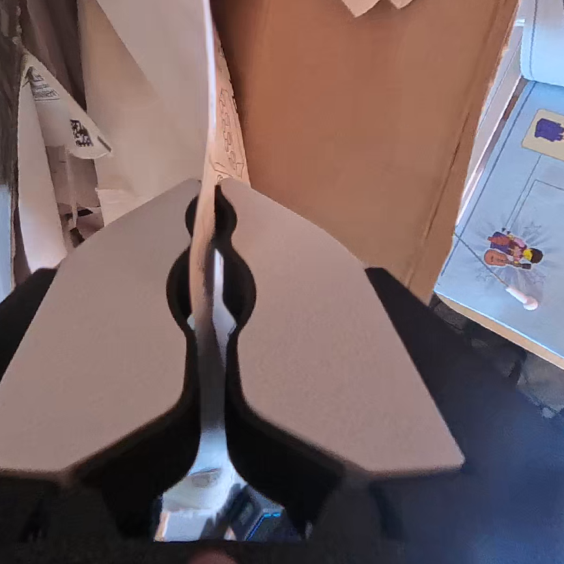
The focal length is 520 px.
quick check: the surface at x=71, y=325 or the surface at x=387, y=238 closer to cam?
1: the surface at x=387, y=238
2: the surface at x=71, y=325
2
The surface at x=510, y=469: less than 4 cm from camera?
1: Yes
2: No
2
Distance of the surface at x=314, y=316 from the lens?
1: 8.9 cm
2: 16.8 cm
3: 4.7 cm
1
